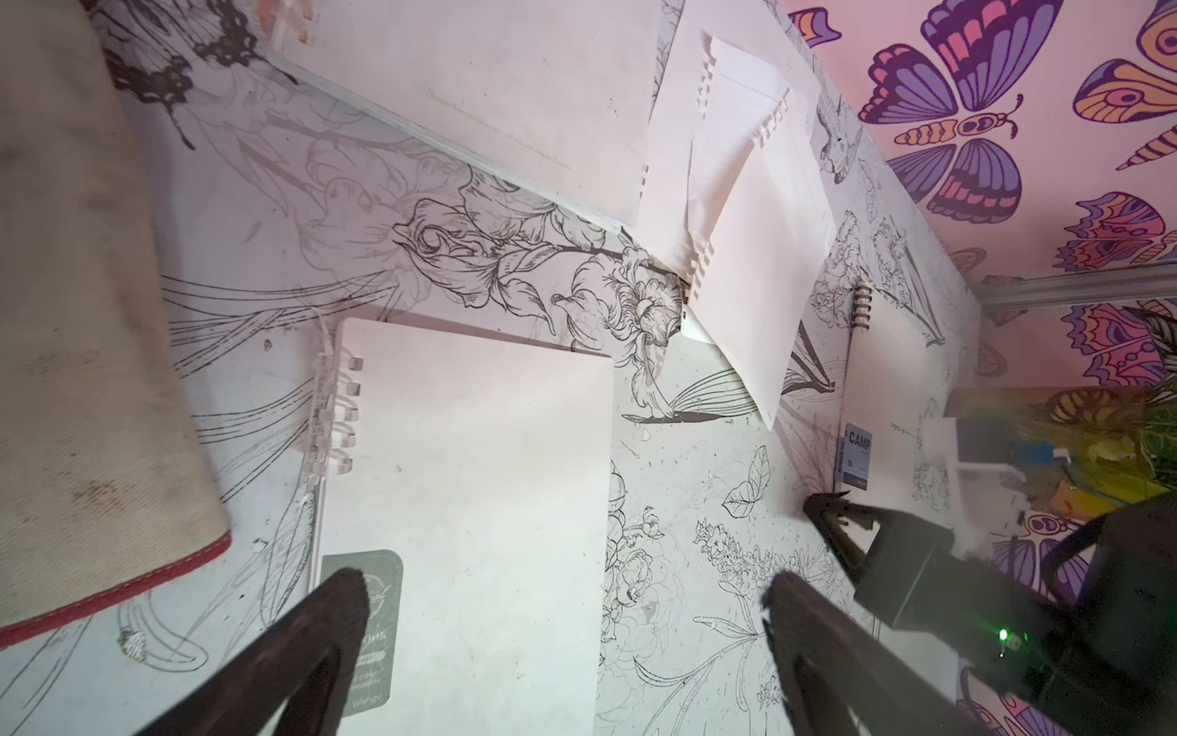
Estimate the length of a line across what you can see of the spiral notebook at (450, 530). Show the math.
True size ≈ 14.4 cm
Opposite edges: (315, 526), (606, 536)
Size in pixels = √((606 − 315)² + (536 − 526)²) = 291 px
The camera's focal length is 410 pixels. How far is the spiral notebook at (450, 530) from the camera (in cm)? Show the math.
Depth = focal length × true size ÷ size in pixels = 410 × 14.4 ÷ 291 = 20.3 cm
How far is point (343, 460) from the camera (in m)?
0.167
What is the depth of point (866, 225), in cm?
44.9
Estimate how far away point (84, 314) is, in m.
0.118
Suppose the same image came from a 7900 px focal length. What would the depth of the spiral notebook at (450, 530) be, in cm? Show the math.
Depth = focal length × true size ÷ size in pixels = 7900 × 14.4 ÷ 291 = 390.9 cm
